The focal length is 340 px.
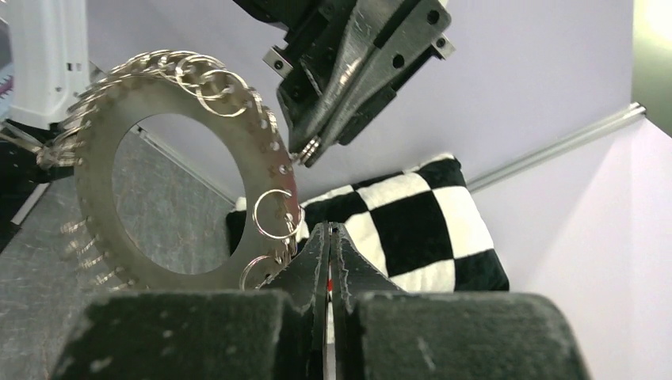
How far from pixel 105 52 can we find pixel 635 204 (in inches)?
45.45

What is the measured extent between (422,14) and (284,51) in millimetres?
87

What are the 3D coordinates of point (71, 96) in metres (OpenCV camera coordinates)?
(-0.287, -0.104, 0.370)

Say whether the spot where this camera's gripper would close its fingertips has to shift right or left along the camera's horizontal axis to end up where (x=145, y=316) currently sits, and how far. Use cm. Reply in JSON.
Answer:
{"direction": "left", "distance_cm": 1.7}

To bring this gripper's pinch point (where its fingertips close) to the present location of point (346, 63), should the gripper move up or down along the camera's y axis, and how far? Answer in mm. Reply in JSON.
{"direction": "up", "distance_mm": 80}

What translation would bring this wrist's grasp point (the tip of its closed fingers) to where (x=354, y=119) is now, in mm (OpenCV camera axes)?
(15, -63, 72)

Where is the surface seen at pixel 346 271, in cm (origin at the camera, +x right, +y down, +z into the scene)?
(0.3, 2.1, 9.1)

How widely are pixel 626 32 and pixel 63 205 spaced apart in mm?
1059

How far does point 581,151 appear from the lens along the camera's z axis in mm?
857

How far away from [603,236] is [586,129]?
0.894 ft

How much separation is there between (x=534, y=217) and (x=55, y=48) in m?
0.966

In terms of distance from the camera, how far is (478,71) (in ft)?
2.376

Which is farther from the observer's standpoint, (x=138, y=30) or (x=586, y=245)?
(x=586, y=245)

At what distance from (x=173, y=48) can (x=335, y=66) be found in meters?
0.591

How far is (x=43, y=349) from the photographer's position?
0.395 metres

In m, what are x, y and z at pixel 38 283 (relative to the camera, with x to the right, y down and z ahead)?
(-0.364, 0.114, 0.418)

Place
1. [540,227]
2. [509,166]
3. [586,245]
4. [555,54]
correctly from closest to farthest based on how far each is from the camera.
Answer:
[555,54], [586,245], [540,227], [509,166]

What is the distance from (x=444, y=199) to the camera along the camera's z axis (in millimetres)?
762

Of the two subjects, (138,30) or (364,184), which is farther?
(364,184)

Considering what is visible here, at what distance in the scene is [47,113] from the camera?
1.167ft

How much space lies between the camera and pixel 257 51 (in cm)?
65.0

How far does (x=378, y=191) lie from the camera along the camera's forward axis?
79.9 cm

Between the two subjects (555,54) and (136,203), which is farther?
(555,54)

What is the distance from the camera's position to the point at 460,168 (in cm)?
85.7

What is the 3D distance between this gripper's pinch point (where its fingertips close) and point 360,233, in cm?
57.8

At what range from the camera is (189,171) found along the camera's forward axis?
2.457 ft

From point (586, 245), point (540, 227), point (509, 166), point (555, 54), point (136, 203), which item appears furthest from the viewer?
point (509, 166)
